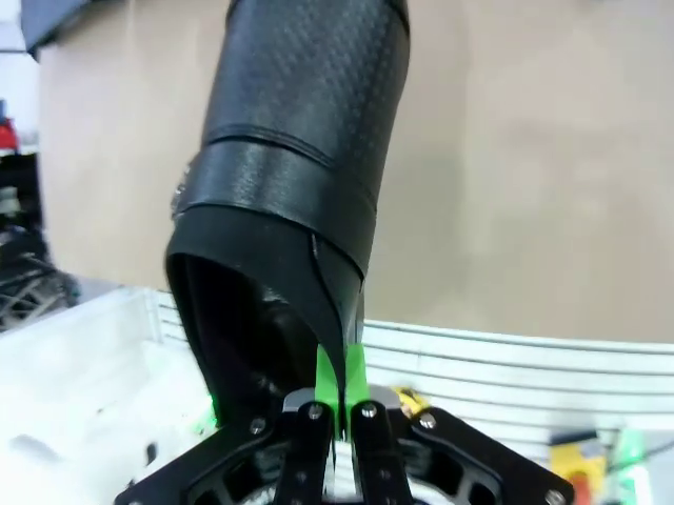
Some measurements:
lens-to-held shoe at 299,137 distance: 10.1 cm
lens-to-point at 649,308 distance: 22.9 cm
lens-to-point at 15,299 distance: 217.0 cm
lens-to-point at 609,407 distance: 37.8 cm
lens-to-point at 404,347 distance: 47.7 cm
